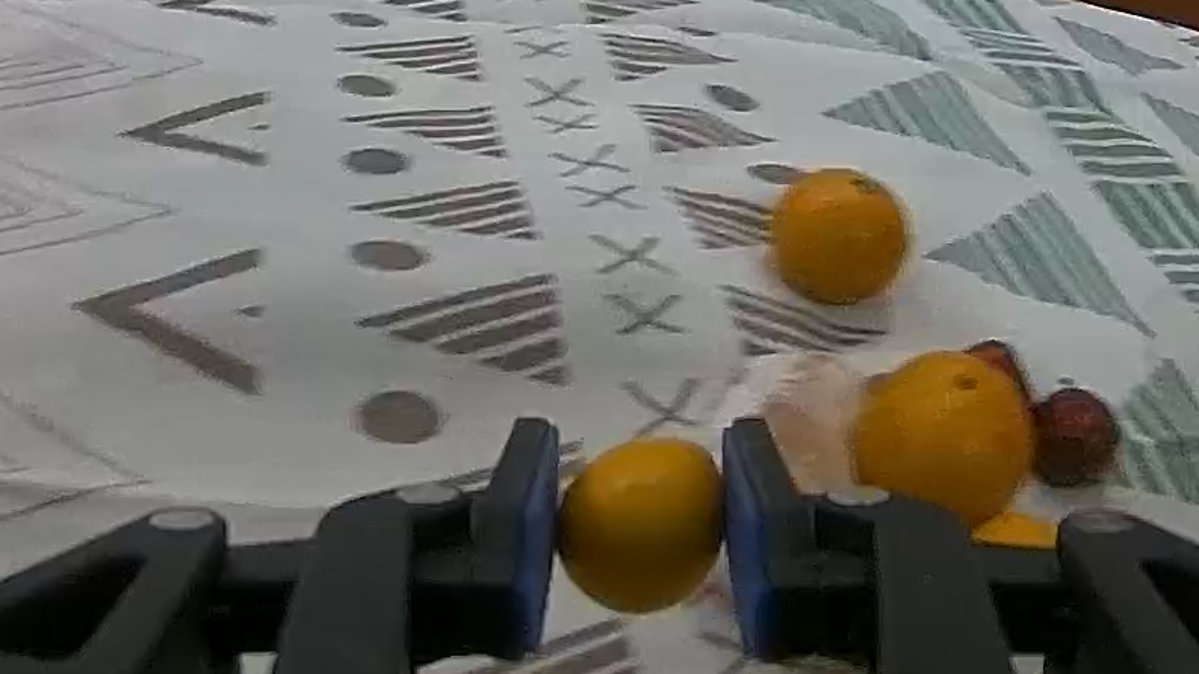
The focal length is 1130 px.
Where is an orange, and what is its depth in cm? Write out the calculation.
Location: (836, 230)
Opposite edges: (770, 237), (907, 237)
Span in pixels = 907 - 770 = 137 px
Physical span: about 3.8 cm
Distance from the camera = focal length * physical span / span in pixels = 1130 * 3.8 / 137 = 31.3 cm
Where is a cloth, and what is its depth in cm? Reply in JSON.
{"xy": [123, 197], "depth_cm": 27.0}
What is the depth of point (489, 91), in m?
0.362
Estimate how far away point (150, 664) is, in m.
0.070
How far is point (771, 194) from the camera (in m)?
0.343
